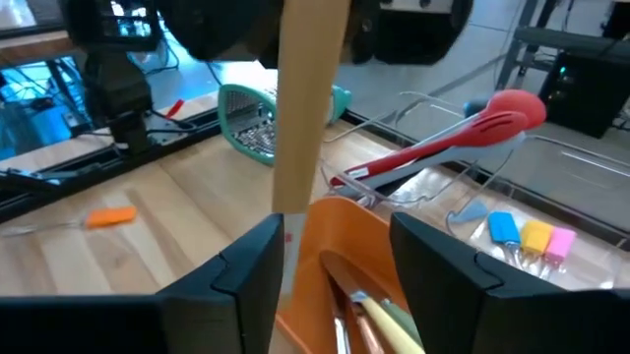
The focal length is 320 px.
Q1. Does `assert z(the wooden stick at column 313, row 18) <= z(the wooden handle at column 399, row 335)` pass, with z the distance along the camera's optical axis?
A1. yes

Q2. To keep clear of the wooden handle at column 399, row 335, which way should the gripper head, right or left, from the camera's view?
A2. left

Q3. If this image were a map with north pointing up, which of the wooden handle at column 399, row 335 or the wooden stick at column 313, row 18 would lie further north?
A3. the wooden stick

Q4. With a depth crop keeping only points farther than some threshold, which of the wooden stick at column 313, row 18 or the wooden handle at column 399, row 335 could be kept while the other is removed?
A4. the wooden handle

